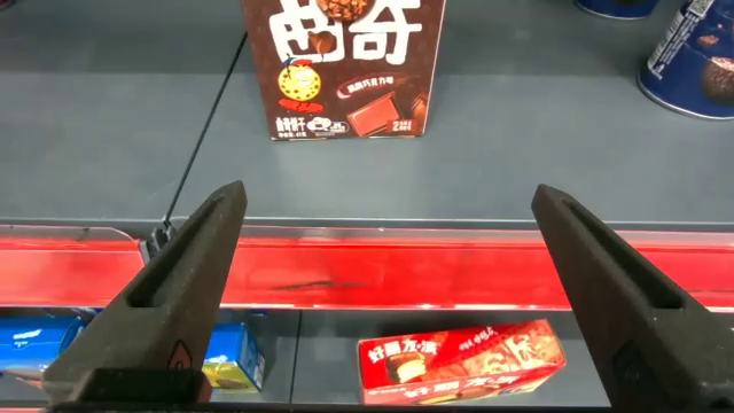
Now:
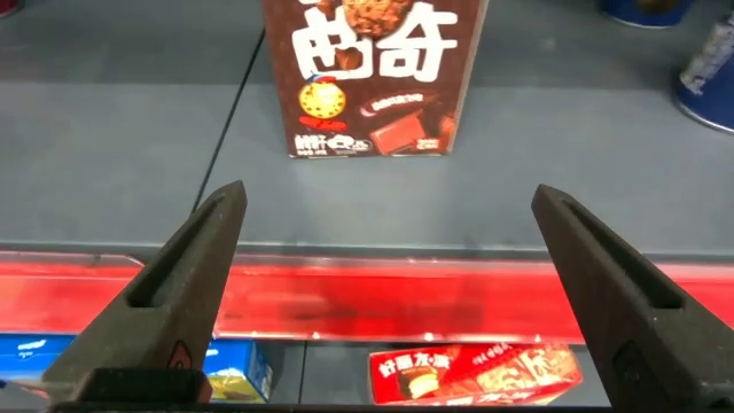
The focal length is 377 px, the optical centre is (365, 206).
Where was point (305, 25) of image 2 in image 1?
[280, 10]
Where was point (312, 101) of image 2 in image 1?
[290, 84]
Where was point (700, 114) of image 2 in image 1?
[662, 97]
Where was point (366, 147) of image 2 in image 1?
[343, 129]
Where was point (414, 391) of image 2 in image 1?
[402, 376]
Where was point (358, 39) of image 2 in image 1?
[330, 23]
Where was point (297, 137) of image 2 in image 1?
[278, 119]
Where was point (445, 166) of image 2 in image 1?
[420, 147]
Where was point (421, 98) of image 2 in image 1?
[392, 80]
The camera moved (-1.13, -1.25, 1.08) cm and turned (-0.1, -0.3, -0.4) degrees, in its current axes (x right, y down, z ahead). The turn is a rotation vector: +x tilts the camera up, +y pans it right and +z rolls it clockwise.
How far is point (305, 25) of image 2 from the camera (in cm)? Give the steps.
Same point in image 1: (280, 10)
Lens distortion: small
Corrected for the turn = (280, 10) rotated by (0.1, 0.3, 0.4) degrees = (283, 9)
Shift in x = 283 - 305 = -22 px
Pixels from centre = 283 - 365 = -82 px
Depth = (focal length × move right - pixels from centre × move ahead) / shift = (377 × (-1.13) - (-82) × 1.08) / (-22) = (-426.01 - (-88.56)) / (-22) = -337.45 / (-22) = 15.3 cm
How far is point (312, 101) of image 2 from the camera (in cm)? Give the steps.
Same point in image 1: (290, 84)
Lens distortion: small
Corrected for the turn = (290, 84) rotated by (0.1, 0.3, 0.4) degrees = (293, 83)
Shift in x = 293 - 312 = -19 px
Pixels from centre = 293 - 365 = -72 px
Depth = (focal length × move right - pixels from centre × move ahead) / shift = (377 × (-1.13) - (-72) × 1.08) / (-19) = (-426.01 - (-77.76)) / (-19) = -348.25 / (-19) = 18.3 cm
